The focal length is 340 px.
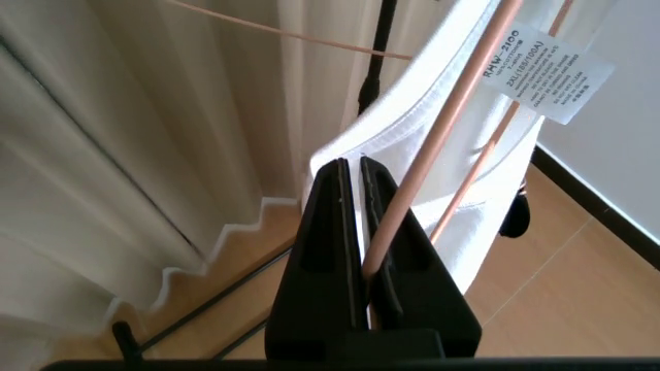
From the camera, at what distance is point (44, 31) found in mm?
463

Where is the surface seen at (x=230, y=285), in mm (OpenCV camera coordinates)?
(-354, 368, 1210)

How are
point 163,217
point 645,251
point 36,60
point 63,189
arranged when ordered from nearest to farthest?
point 36,60 → point 63,189 → point 163,217 → point 645,251

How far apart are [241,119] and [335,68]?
0.291 metres

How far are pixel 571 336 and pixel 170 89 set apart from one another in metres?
1.461

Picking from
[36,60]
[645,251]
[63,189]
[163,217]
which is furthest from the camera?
[645,251]

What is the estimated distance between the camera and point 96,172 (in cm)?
65.8

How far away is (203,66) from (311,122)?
0.419 meters

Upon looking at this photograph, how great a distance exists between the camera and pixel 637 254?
132.5 centimetres

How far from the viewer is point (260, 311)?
1.171 meters

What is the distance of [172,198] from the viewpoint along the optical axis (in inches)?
34.80

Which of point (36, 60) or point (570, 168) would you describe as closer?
point (36, 60)

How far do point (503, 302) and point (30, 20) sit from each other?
4.756 ft

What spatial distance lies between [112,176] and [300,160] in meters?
0.611

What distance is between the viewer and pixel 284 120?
98.3cm

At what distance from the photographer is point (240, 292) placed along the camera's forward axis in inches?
47.46

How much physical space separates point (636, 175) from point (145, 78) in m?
1.617

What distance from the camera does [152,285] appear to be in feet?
3.650

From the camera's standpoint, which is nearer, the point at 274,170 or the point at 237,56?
the point at 237,56

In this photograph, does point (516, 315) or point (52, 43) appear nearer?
point (52, 43)

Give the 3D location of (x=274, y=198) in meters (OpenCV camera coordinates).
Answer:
(-0.211, 0.054, 1.333)

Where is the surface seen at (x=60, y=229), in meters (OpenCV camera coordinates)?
(-0.567, 0.095, 0.700)

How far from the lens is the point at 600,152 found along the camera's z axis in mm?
1310
